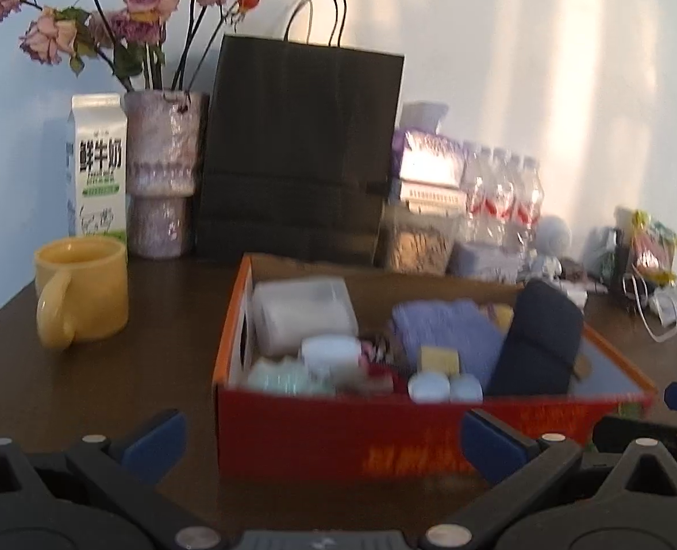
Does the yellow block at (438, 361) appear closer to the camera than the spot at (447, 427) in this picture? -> No.
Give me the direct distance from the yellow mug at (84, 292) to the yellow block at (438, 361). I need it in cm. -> Approx. 30.6cm.
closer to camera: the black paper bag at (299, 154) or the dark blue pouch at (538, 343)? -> The dark blue pouch.
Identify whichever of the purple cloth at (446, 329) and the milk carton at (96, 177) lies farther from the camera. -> The milk carton.
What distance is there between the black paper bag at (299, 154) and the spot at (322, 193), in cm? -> Approx. 6.4cm.
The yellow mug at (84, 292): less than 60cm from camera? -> Yes.
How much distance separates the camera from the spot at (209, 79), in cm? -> Approx. 59.4cm.
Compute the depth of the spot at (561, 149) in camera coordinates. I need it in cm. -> Approx. 73.9cm.
